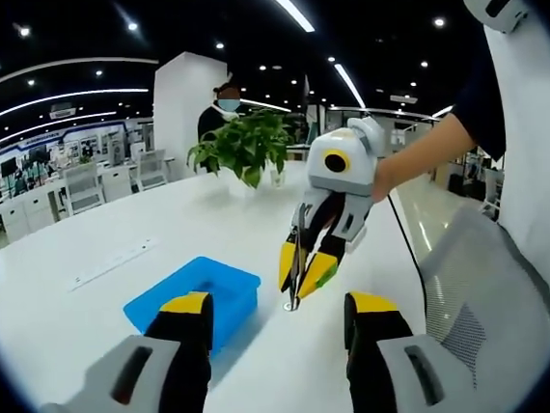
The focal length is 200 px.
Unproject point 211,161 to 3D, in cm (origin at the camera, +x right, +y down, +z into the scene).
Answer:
(-23.1, -16.4, 70.9)

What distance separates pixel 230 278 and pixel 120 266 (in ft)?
0.889

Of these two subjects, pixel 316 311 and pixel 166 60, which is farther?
pixel 166 60

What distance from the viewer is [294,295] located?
0.181 m

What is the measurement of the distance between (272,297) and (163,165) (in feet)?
9.487

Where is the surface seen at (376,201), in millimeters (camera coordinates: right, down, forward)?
(144, -7, 264)

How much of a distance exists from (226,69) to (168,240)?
3.895 m

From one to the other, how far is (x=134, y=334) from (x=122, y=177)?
99.23 inches

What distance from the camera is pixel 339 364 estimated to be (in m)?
0.179

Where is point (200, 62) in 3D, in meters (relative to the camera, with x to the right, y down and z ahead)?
(-1.271, -2.426, 2.638)

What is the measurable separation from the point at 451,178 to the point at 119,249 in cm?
573.8

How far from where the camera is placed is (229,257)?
1.350 feet

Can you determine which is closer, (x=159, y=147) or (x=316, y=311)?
(x=316, y=311)

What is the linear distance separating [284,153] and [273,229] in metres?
0.314

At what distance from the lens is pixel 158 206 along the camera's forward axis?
713 mm

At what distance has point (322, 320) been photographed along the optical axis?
25.0cm

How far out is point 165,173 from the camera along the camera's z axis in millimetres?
2644

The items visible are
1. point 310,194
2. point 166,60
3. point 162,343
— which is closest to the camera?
point 162,343

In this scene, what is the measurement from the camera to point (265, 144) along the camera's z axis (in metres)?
0.681

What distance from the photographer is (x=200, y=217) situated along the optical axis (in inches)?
23.99

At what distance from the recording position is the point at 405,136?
462.3cm

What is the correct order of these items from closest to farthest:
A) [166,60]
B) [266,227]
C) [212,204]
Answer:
[266,227], [212,204], [166,60]
